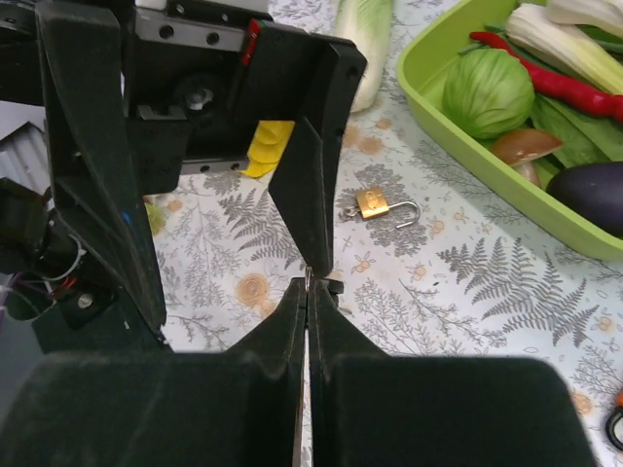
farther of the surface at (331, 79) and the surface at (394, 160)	surface at (394, 160)
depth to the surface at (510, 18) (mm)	462
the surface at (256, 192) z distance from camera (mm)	505
